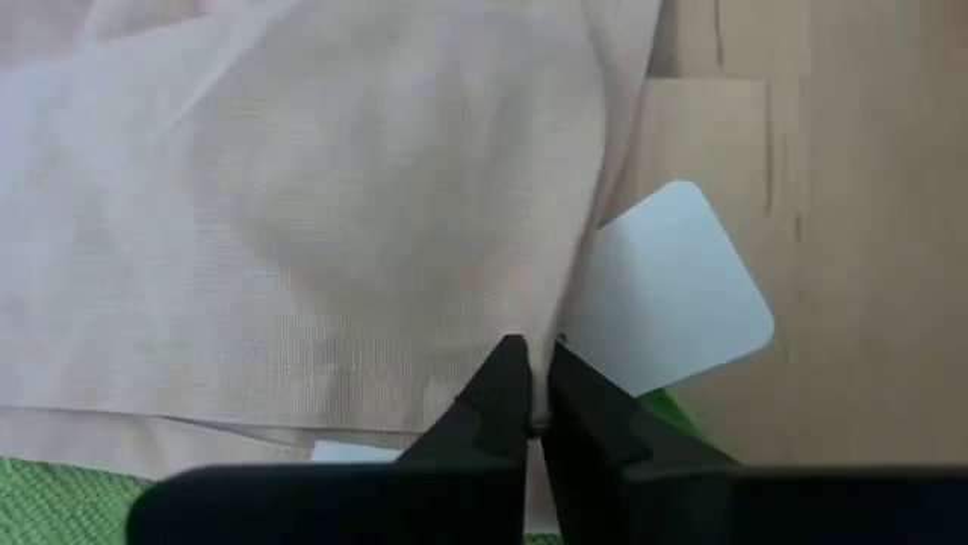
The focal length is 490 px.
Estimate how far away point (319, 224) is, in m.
0.135
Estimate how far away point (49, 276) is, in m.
0.144
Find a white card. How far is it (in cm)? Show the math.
Location: (664, 303)
Edge pixels: (606, 225), (693, 374)
Size in the image = sqrt((693 - 606)^2 + (374 - 225)^2) = 173 px
Actual size ≈ 4.4 cm
Depth = focal length * actual size / size in the image = 490 * 4.4 / 173 = 12.5 cm
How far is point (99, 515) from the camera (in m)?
0.132
